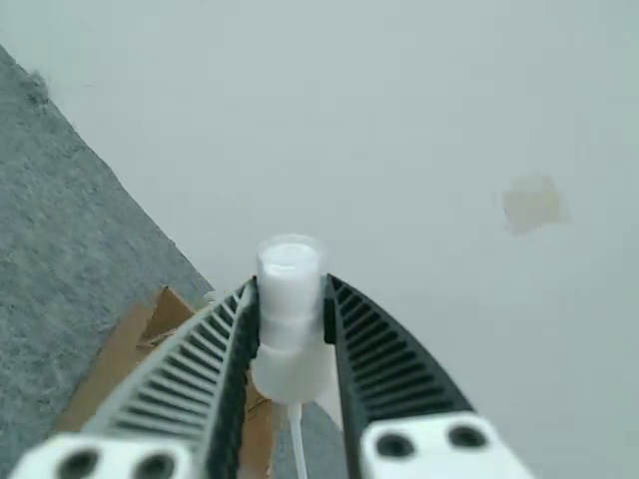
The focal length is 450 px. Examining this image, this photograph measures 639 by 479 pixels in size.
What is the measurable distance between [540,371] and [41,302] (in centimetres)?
61.8

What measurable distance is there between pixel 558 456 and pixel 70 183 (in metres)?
0.766

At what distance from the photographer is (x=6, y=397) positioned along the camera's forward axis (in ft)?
0.855

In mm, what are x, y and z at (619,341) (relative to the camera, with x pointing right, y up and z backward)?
(413, -132, -618)

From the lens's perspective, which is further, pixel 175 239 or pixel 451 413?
pixel 175 239

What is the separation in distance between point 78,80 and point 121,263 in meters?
0.216

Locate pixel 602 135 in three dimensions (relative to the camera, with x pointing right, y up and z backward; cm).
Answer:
(33.7, 13.0, -53.6)

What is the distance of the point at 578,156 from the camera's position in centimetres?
54.5

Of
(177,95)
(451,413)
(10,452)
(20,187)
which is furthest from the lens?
(177,95)

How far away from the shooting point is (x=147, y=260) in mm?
504

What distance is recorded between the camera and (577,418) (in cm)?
66.6

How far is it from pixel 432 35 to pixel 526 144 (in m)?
0.170

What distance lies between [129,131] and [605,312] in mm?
646

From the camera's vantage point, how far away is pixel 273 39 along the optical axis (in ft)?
1.636

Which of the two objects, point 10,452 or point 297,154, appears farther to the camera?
point 297,154

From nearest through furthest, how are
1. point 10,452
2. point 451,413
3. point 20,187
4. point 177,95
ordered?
point 451,413 < point 10,452 < point 20,187 < point 177,95

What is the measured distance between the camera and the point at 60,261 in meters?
0.384

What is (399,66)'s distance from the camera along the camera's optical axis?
1.691 feet

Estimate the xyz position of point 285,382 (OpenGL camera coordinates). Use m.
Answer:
(-0.011, -0.044, -0.144)

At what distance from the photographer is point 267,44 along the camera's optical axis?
19.60 inches

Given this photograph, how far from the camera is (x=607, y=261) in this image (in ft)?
1.916

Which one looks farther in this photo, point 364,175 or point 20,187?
point 364,175

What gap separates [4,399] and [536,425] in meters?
0.677
